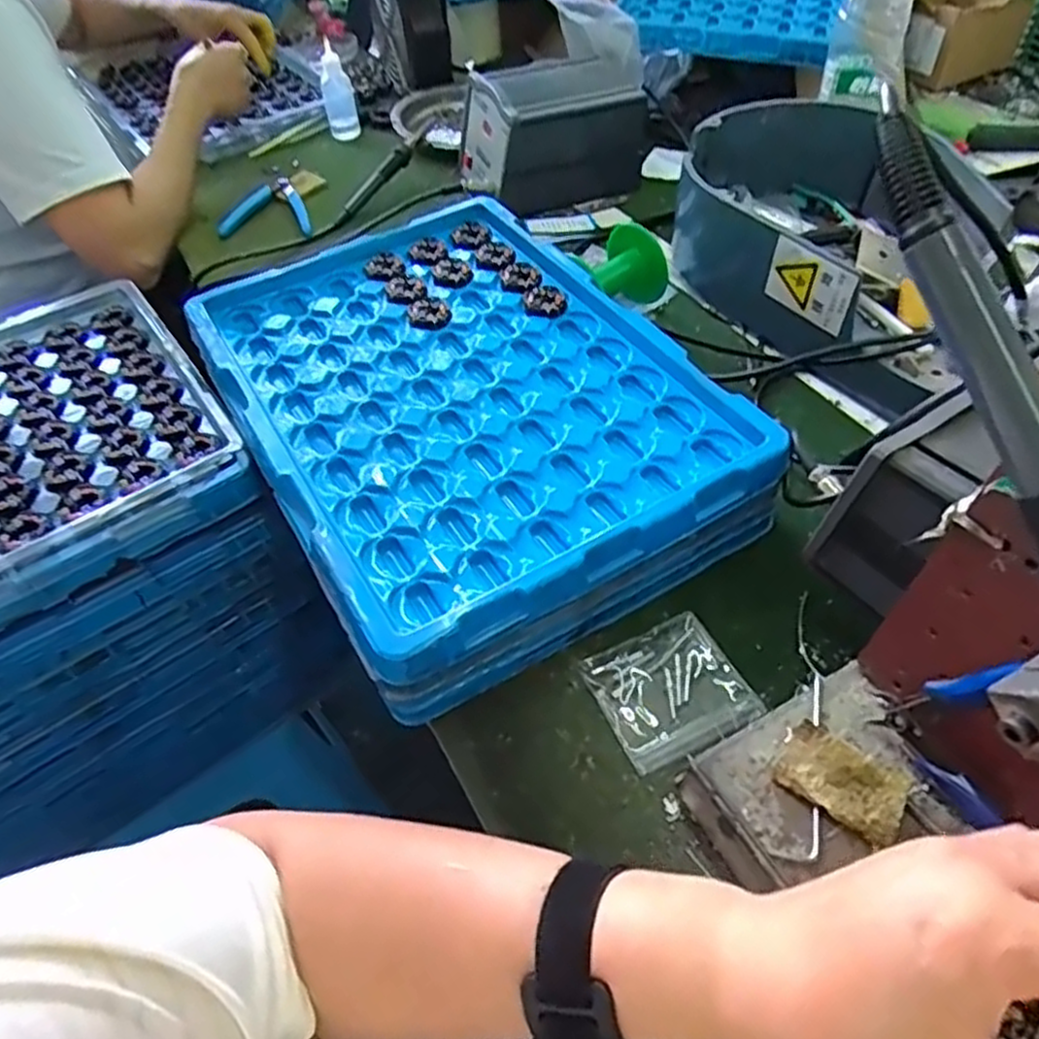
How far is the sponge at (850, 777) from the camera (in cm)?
32.3
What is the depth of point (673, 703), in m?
0.411
